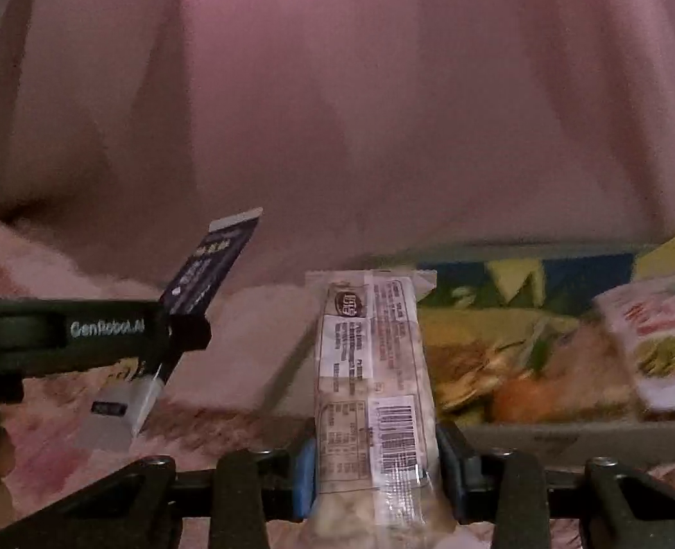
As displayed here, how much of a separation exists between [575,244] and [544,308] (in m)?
0.086

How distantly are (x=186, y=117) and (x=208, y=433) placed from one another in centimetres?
47.2

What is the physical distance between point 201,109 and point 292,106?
0.430 feet

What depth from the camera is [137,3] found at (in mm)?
629

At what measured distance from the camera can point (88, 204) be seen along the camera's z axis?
2.649 ft

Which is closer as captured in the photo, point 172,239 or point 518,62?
point 518,62

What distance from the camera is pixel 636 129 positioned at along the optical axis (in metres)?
0.365

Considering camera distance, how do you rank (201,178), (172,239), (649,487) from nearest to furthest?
(649,487) < (201,178) < (172,239)

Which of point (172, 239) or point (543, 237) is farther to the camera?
point (172, 239)

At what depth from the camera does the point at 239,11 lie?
53.2cm

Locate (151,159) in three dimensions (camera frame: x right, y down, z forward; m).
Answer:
(-0.306, -0.191, 0.735)

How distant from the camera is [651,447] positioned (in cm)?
19.9

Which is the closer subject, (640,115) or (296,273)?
(640,115)

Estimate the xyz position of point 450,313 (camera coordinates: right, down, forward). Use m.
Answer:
(0.100, 0.034, 0.416)

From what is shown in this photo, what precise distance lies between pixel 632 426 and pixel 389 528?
0.171 m

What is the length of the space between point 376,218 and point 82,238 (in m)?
0.579

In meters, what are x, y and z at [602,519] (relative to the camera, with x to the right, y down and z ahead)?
(0.044, 0.040, 0.064)

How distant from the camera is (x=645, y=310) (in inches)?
10.16

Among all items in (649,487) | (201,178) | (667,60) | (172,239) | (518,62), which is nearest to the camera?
(649,487)

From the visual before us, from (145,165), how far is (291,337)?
1.683 feet

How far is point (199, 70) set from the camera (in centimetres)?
57.9

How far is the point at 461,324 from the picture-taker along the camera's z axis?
0.392m

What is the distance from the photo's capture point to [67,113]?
68.3 cm
